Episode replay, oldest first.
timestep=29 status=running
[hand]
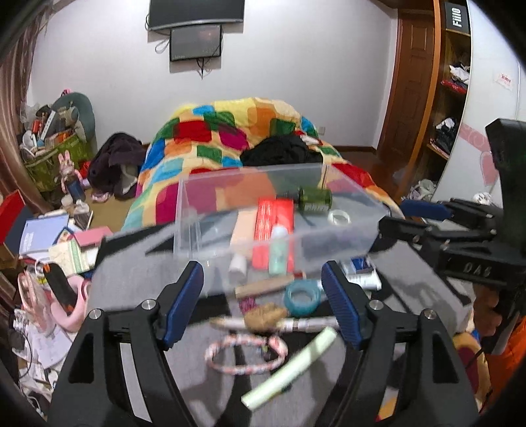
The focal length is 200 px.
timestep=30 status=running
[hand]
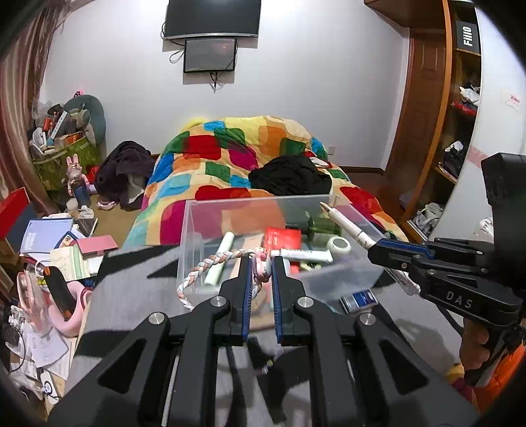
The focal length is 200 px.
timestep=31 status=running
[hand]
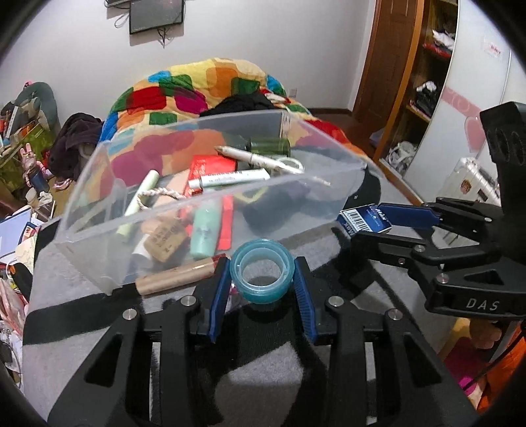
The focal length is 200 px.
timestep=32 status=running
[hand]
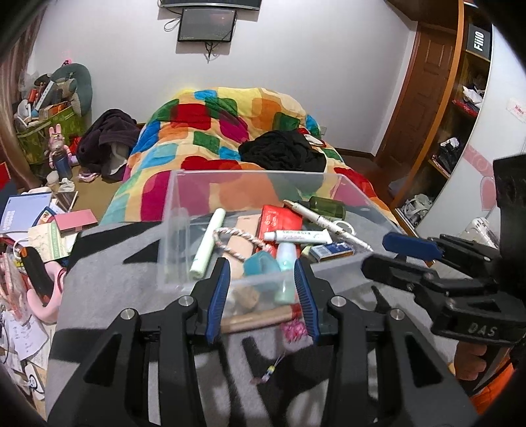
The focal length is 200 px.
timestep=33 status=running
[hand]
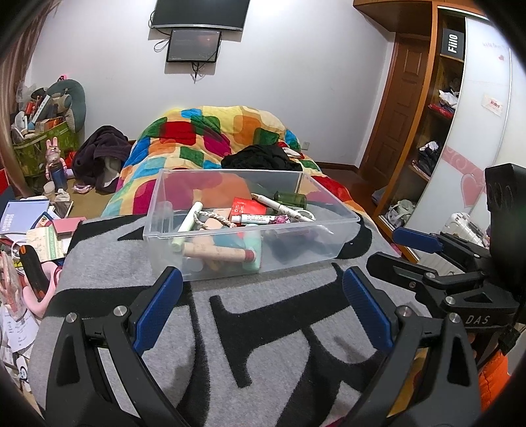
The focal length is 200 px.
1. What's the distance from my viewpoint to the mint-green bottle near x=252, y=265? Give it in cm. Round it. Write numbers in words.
Twenty-two centimetres
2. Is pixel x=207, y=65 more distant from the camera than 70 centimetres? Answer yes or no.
Yes
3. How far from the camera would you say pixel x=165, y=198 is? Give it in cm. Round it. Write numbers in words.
Thirty centimetres
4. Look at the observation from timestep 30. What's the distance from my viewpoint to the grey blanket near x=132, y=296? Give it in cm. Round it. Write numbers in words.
Twenty centimetres
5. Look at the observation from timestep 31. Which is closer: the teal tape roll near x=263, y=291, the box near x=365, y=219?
The teal tape roll
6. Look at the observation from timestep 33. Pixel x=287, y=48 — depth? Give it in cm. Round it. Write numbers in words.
One hundred thirty-four centimetres
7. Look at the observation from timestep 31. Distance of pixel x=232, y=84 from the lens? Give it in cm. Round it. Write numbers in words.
Seventy-two centimetres
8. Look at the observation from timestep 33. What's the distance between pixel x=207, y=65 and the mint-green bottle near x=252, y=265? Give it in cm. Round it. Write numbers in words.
One hundred sixty-seven centimetres
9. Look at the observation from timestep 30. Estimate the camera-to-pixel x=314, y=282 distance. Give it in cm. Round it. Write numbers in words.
Nineteen centimetres
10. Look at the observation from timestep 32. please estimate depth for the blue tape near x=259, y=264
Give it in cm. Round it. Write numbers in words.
Eighteen centimetres
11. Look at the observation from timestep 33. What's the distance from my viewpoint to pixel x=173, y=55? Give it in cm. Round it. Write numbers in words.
One hundred six centimetres
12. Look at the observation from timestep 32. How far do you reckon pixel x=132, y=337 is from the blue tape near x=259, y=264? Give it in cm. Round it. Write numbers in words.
Fourteen centimetres
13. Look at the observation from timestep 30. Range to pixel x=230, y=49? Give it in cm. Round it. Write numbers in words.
One hundred fourteen centimetres
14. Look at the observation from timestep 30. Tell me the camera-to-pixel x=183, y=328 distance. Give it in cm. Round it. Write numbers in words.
Six centimetres
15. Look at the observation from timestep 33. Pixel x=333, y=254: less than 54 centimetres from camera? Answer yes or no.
Yes
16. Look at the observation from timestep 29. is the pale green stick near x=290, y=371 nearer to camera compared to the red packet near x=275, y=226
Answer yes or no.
Yes
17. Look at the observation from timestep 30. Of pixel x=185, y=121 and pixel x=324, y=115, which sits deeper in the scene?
Pixel x=324, y=115
